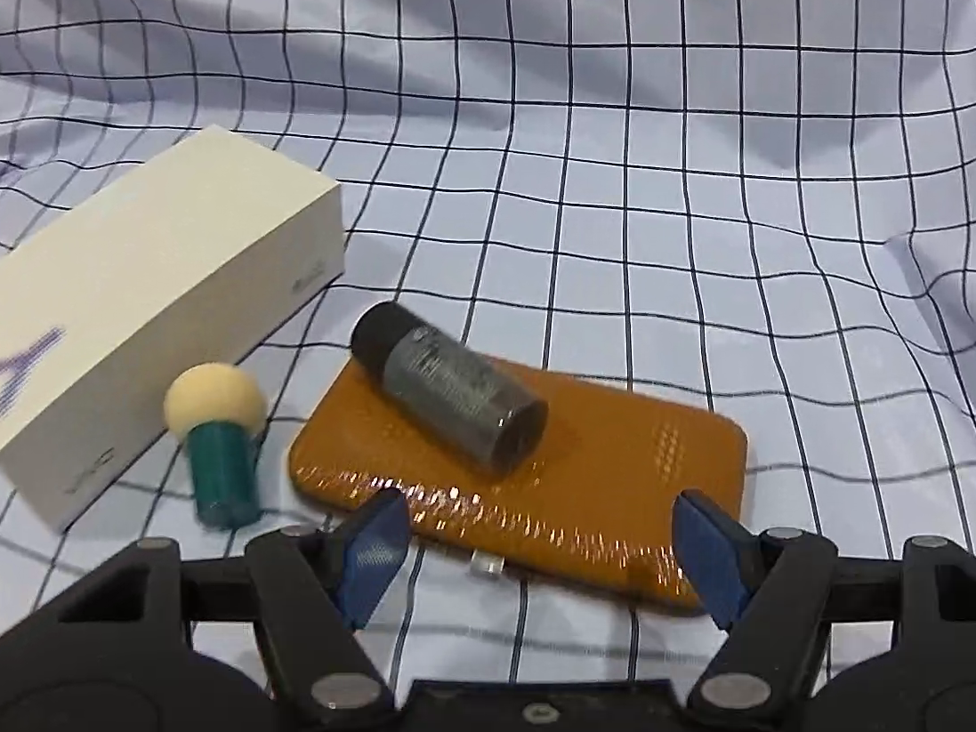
In the camera's frame, what displacement brings the white phone box @ 126,322 to where the teal handle @ 218,430 is? Give left/right, up/down and forward/back. I need it in mm.
Answer: 35 millimetres right, 37 millimetres down, 8 millimetres forward
What is the camera-frame offset (left/right, up/down, forward/back) of the white phone box @ 126,322 relative to the grey glitter bottle @ 453,392? I need it in mm.
Answer: 120 millimetres left, 22 millimetres up, 1 millimetre forward
Getting the orange-brown case @ 618,456 to the teal handle means moving it which way on screen, right or left?
Answer: left
